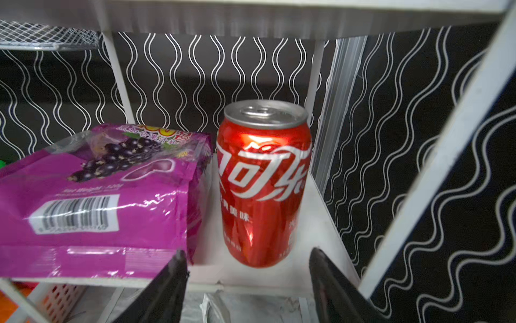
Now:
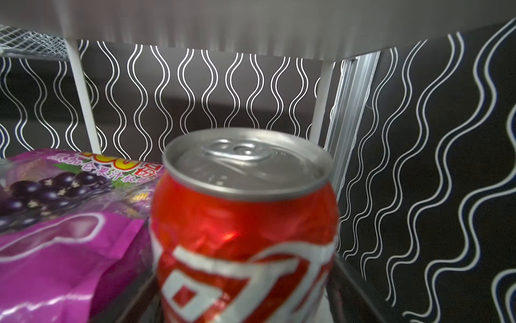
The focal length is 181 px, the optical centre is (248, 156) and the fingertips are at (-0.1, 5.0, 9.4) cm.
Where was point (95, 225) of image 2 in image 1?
[171, 164]
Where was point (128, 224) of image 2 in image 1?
[188, 164]
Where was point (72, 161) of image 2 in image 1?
[132, 131]
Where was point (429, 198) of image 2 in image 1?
[399, 149]
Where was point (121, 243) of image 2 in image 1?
[189, 173]
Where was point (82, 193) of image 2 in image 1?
[146, 151]
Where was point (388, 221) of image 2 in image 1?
[369, 171]
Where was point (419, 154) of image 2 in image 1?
[394, 116]
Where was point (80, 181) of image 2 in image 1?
[142, 144]
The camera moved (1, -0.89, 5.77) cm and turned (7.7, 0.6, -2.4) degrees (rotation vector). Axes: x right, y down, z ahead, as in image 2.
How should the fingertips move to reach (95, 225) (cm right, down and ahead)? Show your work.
Same point in image 1: (171, 164)
Lens distortion: small
Corrected for the turn = (171, 164) rotated by (-7.7, -0.6, 2.4) degrees = (167, 185)
Disparity in x = 167 - 95 = 72 px
Pixels from centre = 167 - 248 = -81 px
Depth = (focal length · move right - pixels from centre · move ahead) / disparity = (181 · 1 - (-81) · 5.77) / 72 = (181 - (-467.37)) / 72 = 648.37 / 72 = 9.0 cm
Right of the camera ≈ -7.6 cm
Down from the camera ≈ 3.2 cm
From the fingertips = (right, down, depth) - fingertips = (-7.6, 3.2, 9.0) - (-0.1, 5.0, 9.4) = (-7.5, -1.8, -0.4) cm
Would closing now pinch that exact spot? no
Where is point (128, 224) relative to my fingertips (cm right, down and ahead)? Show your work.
Same point in image 1: (188, 164)
Lens distortion: small
Corrected for the turn = (188, 164) rotated by (-7.7, -0.6, 2.4) degrees = (184, 186)
Disparity in x = 184 - 128 = 56 px
Pixels from centre = 184 - 248 = -64 px
Depth = (focal length · move right - pixels from centre · move ahead) / disparity = (181 · 1 - (-64) · 5.77) / 56 = (181 - (-369.28)) / 56 = 550.28 / 56 = 9.8 cm
Right of the camera ≈ -6.5 cm
Down from the camera ≈ 3.4 cm
From the fingertips = (right, down, depth) - fingertips = (-6.5, 3.4, 9.8) - (-0.1, 5.0, 9.4) = (-6.4, -1.6, 0.4) cm
Would closing now pinch that exact spot? no
